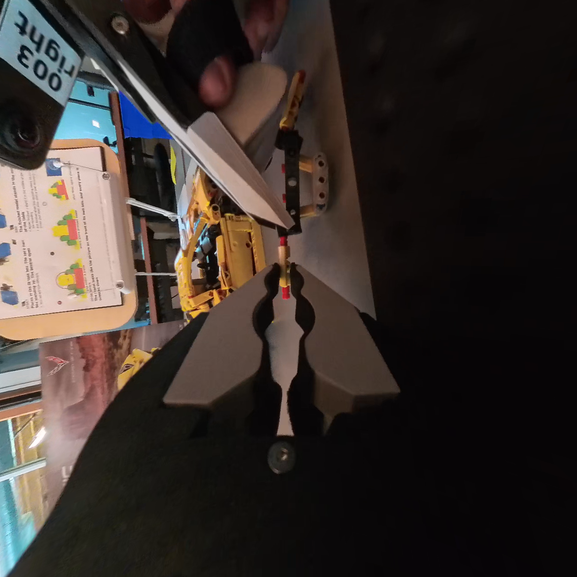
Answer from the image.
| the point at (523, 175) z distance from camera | 55 millimetres |
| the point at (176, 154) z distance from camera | 579 millimetres |
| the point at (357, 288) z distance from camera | 134 millimetres |
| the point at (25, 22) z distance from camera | 116 millimetres |
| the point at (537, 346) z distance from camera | 56 millimetres |
